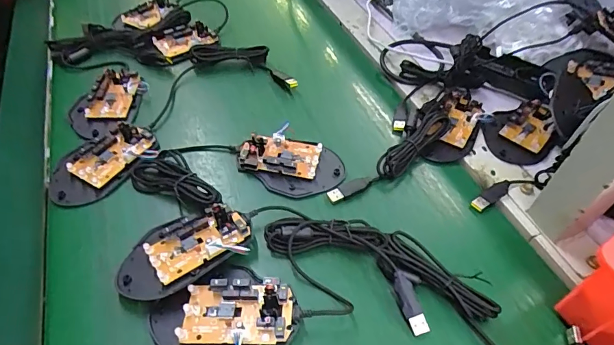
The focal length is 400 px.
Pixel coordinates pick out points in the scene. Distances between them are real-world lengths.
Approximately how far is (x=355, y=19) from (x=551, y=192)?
421 mm

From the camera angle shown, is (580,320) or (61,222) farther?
(61,222)

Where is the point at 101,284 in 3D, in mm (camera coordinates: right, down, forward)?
(-167, 91, 322)

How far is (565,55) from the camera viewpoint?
0.492 m

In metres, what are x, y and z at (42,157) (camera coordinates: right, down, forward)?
(-0.286, -0.016, 0.430)

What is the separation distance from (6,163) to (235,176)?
237 millimetres

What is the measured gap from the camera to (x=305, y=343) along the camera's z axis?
0.297 m

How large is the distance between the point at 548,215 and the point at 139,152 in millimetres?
394

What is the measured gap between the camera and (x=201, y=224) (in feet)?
1.111

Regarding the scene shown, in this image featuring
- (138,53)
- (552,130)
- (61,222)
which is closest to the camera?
(61,222)

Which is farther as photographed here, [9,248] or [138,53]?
[138,53]

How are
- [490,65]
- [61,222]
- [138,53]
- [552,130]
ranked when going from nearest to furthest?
[61,222]
[552,130]
[490,65]
[138,53]

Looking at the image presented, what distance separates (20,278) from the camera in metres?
0.384

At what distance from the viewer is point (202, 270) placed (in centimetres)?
31.0

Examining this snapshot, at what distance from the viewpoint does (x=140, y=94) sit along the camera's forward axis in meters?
0.487

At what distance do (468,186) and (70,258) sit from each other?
0.373m

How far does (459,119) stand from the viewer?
44.6 cm

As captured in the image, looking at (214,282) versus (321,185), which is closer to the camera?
(214,282)

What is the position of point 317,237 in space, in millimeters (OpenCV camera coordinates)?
(9, 56, 341)

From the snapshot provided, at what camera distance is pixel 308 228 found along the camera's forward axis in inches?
13.35

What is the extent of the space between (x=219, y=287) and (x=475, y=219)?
0.800 ft

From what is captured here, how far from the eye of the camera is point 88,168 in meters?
0.388

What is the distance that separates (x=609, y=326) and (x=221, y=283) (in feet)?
0.902
